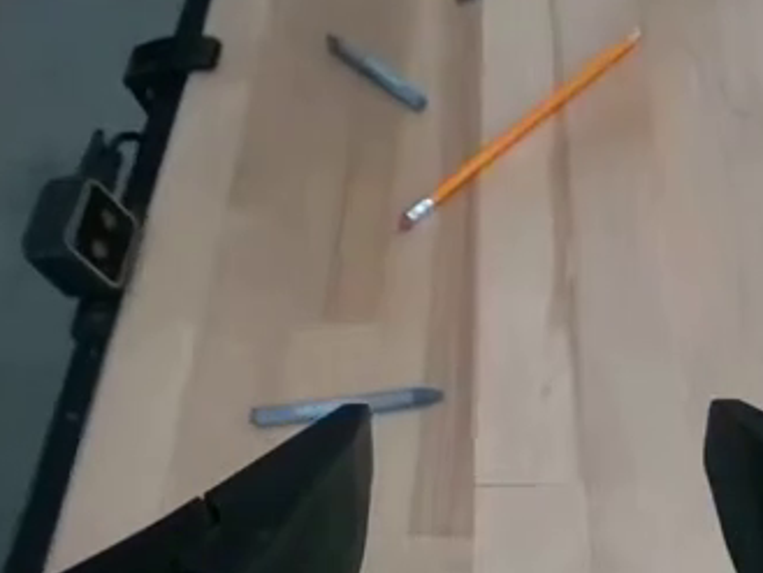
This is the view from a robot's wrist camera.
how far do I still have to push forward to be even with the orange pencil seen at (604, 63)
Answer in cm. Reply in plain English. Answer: Projected onto the approach axis, the distance from the fingertips to the orange pencil seen at (604, 63) comes to 35.3 cm.
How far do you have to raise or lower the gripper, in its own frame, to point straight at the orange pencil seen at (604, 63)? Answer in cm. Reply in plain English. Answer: The TCP, moving up or down in gripper coordinates to center on the orange pencil seen at (604, 63), needs to go 3.4 cm up.
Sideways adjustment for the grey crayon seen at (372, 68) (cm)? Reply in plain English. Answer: Lining my fingers up with the grey crayon seen at (372, 68) takes a sideways move of 6.6 cm to the left.
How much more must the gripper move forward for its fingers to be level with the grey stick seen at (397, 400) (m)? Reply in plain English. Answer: Only counting the approach direction, the grey stick seen at (397, 400) is forward of the fingertip plane by 0.206 m.
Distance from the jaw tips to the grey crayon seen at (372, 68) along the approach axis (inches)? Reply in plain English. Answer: The grey crayon seen at (372, 68) lies ahead of the gripper tips, along the gripper axis, by 14.4 in.
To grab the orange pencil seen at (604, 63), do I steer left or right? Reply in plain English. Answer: In the photo, the orange pencil seen at (604, 63) is found to the right of the gripper.
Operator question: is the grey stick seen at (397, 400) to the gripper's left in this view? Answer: Yep.
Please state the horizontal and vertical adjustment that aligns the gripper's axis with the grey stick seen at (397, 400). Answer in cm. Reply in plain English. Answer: The alignment correction needed for the grey stick seen at (397, 400) in gripper coordinates is 4.1 cm to the left and 10.4 cm down.
